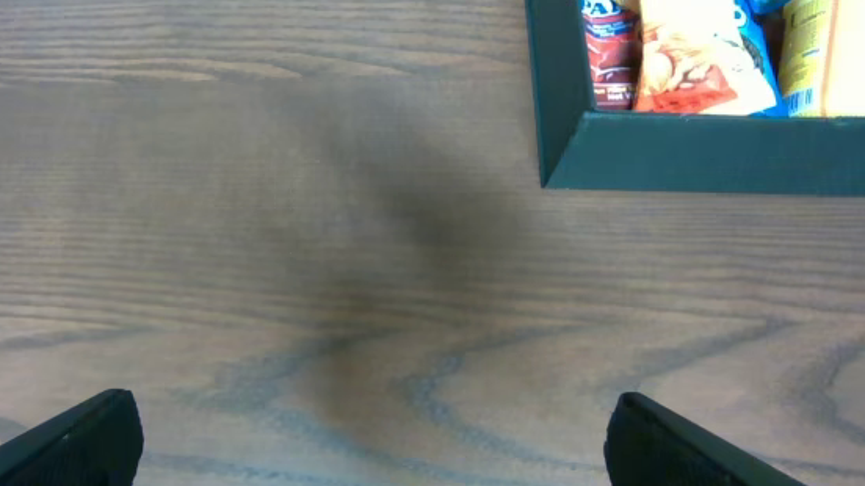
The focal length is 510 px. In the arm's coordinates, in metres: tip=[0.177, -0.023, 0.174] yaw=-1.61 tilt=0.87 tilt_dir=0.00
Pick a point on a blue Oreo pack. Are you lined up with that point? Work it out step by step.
Blue Oreo pack: at (752, 39)
Spot straight below the gripper: (380, 445)
Gap right in the picture ~ 0.199 m
Gap up in the picture ~ 0.200 m
Picture right, in the arm's axes = (cos(yaw), sin(yaw)) = (cos(-1.61), sin(-1.61)) = (-0.039, -0.999)
Picture up, in the arm's axes = (-sin(yaw), cos(yaw)) = (0.999, -0.039)
Move = gap right * picture right + gap up * picture up = 0.199 * (-0.039, -0.999) + 0.200 * (0.999, -0.039) = (0.192, -0.207) m
Goal = tip + move = (0.177, -0.023) + (0.192, -0.207) = (0.369, -0.230) m
Length of the move = sqrt(0.192**2 + (-0.207)**2) = 0.282 m
Lined up (within 0.02 m)? 0.282 >= 0.02, so no
